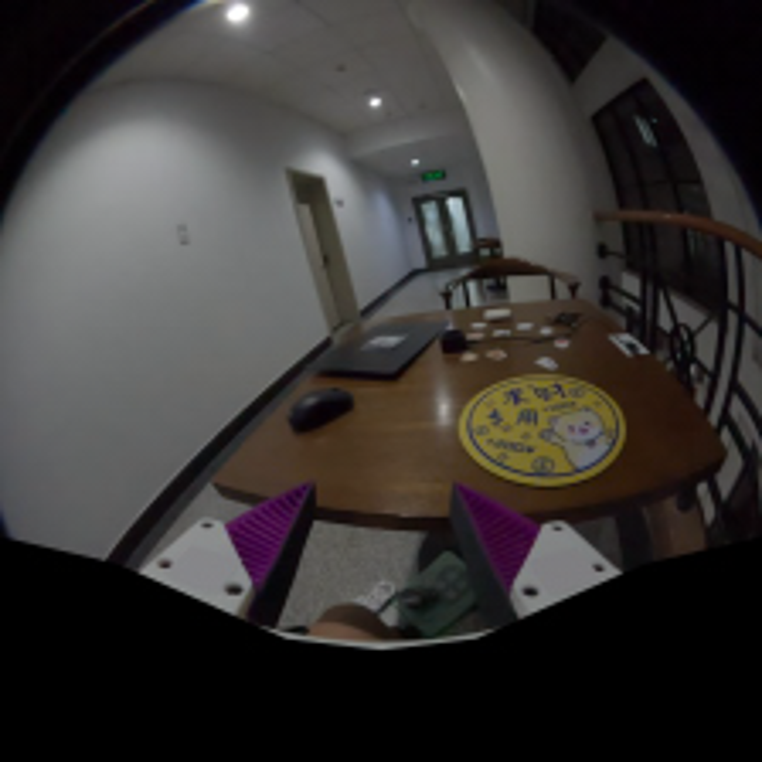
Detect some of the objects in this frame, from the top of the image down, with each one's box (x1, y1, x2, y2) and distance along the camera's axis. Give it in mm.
1. wooden chair: [439, 259, 582, 310]; 1358 mm
2. black laptop: [313, 320, 449, 378]; 642 mm
3. small black box: [439, 330, 469, 354]; 576 mm
4. small white card: [609, 333, 650, 357]; 440 mm
5. round yellow mat: [459, 374, 626, 486]; 313 mm
6. black computer mouse: [289, 388, 354, 432]; 449 mm

